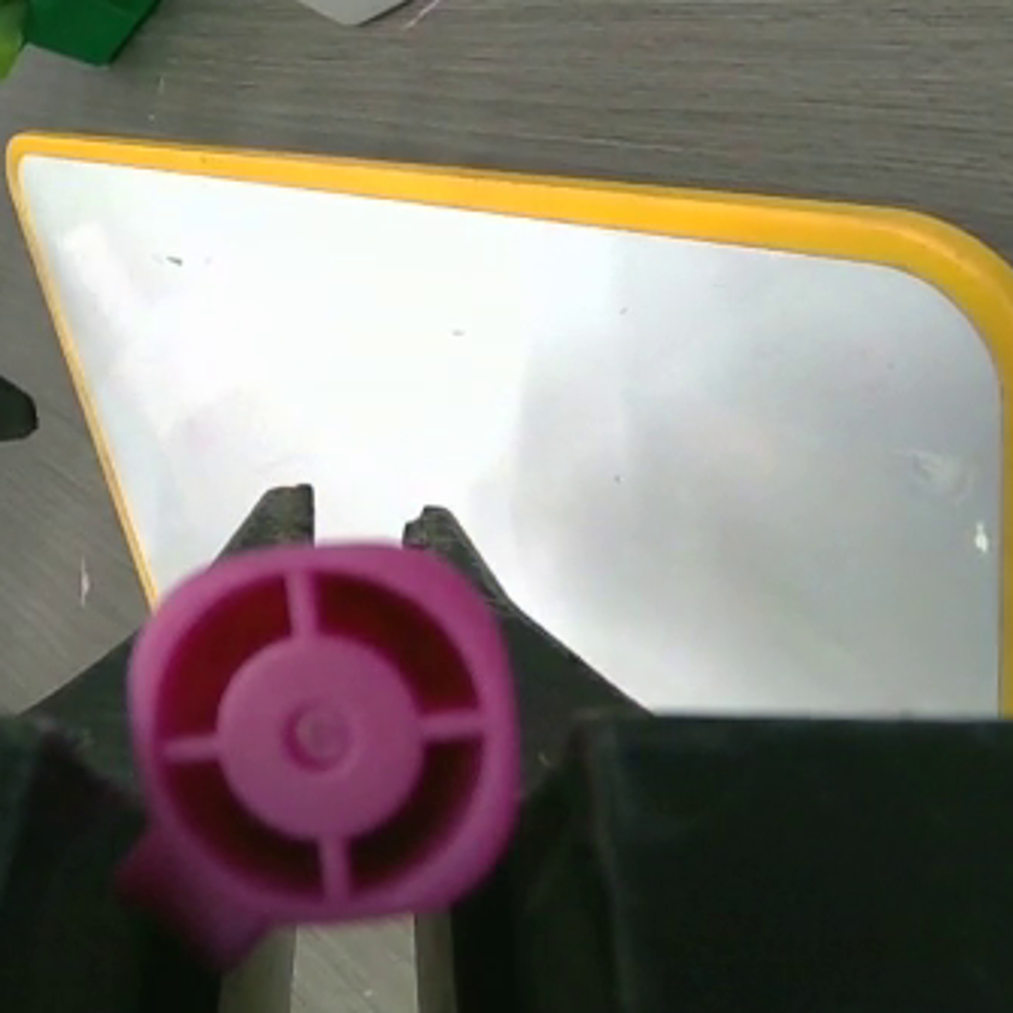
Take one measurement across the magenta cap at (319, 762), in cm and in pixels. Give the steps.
Physical size ≈ 1.6 cm
Endpoints: (319, 548), (319, 920)
Size in pixels = 920 - 548 = 372 px
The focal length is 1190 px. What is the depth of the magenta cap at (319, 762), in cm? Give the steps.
Distance = focal length * physical size / size in pixels = 1190 * 1.6 / 372 = 5.1 cm
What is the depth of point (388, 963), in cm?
36.2
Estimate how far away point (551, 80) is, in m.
0.388
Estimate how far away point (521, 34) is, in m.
0.403
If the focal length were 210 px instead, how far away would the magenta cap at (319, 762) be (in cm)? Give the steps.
Distance = focal length * physical size / size in pixels = 210 * 1.6 / 372 = 0.9 cm
